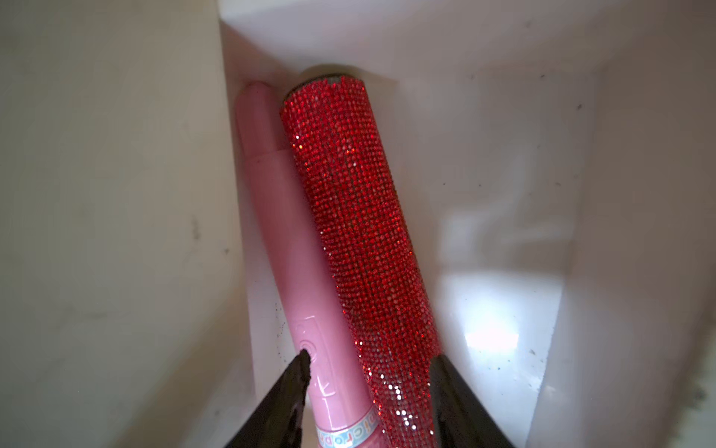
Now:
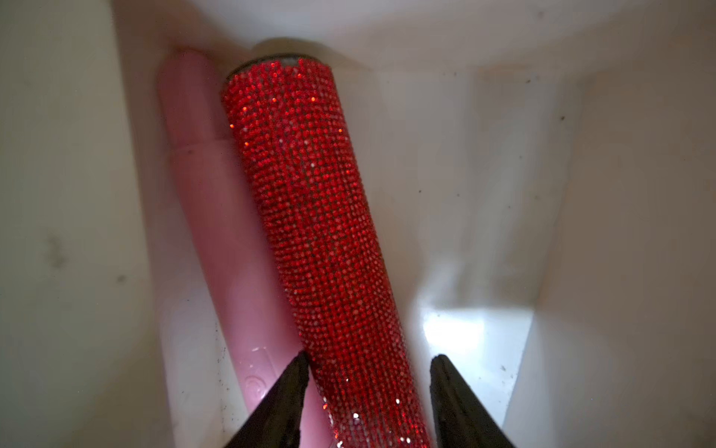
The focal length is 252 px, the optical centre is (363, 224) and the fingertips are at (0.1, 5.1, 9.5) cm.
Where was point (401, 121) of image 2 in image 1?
[425, 123]
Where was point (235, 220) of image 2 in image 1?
[289, 213]
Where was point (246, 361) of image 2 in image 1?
[300, 327]
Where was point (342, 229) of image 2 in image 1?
[372, 215]
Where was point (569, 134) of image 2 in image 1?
[585, 123]
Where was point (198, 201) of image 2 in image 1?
[262, 200]
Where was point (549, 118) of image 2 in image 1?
[564, 108]
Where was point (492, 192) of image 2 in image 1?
[511, 180]
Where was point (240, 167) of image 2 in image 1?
[294, 170]
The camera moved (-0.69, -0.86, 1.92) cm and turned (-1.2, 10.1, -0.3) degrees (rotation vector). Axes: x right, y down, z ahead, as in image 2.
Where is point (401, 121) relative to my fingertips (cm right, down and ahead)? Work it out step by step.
In image 1: (425, 123)
Lens distortion: small
With the camera's turn undone = (425, 123) rotated by (1.2, -10.1, 0.3) degrees = (380, 120)
Shift in x = 380 − 401 = -21 px
Pixels from centre = 380 − 363 = 17 px
Depth = (focal length × move right − pixels from centre × move ahead) ÷ shift = (252 × (-0.69) − 17 × 1.92) ÷ (-21) = (-173.88 − 32.64) ÷ (-21) = -206.52 ÷ (-21) = 9.8 cm
Right of the camera ≈ 1.5 cm
Down from the camera ≈ -3.8 cm
Offset = (right, down, depth) − fingertips = (1.5, -3.8, 9.8) − (0.1, 5.1, 9.5) = (1.4, -8.9, 0.3) cm
Between the fingers? no
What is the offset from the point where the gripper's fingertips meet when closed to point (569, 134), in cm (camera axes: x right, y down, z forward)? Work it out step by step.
In image 1: (585, 123)
Lens distortion: small
With the camera's turn undone = (585, 123) rotated by (1.2, -10.1, 0.3) degrees = (518, 131)
Shift in x = 518 − 569 = -51 px
Pixels from centre = 518 − 363 = 155 px
Depth = (focal length × move right − pixels from centre × move ahead) ÷ shift = (252 × (-0.69) − 155 × 1.92) ÷ (-51) = (-173.88 − 297.6) ÷ (-51) = -471.48 ÷ (-51) = 9.2 cm
Right of the camera ≈ 7.6 cm
Down from the camera ≈ -3.1 cm
Offset = (right, down, depth) − fingertips = (7.6, -3.1, 9.2) − (0.1, 5.1, 9.5) = (7.5, -8.2, -0.3) cm
Between the fingers? no
